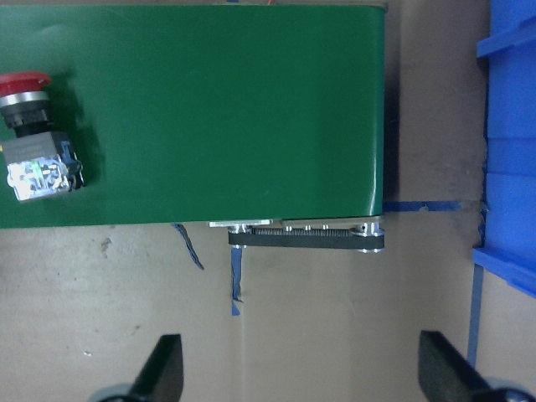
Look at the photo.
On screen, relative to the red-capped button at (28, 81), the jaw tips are lower.
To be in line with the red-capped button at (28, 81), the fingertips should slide 6.5 inches left.
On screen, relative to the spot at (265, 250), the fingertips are lower.
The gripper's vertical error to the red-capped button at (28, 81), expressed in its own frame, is 4.9 inches up.
